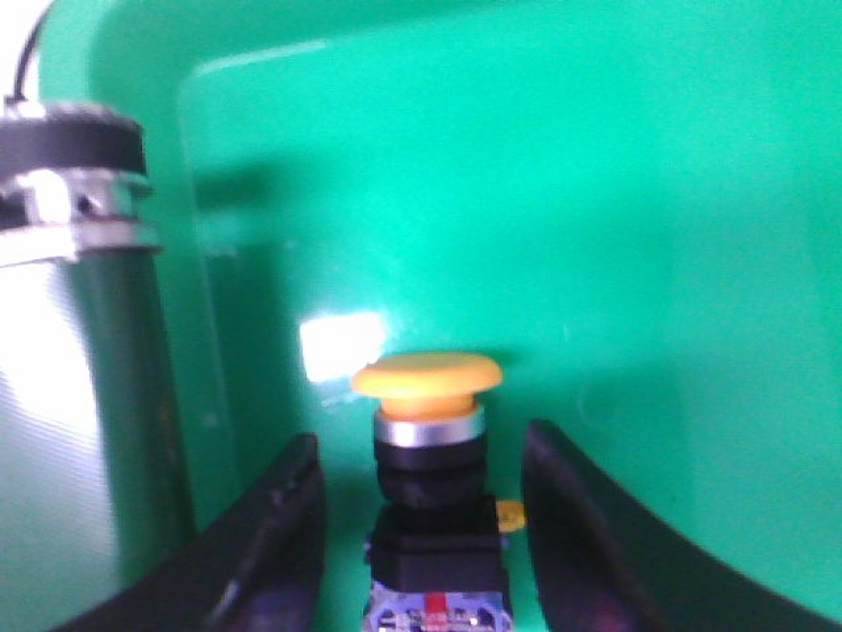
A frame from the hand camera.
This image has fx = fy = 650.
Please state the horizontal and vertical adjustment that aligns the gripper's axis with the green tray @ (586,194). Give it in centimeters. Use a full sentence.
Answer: The sideways and vertical offset from the gripper's axis to the green tray is 4.5 centimeters to the right and 3.4 centimeters up.
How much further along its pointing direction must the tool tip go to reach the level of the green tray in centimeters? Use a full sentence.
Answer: Looking down the gripper's axis, the fingertips are behind the green tray by 8.7 centimeters.
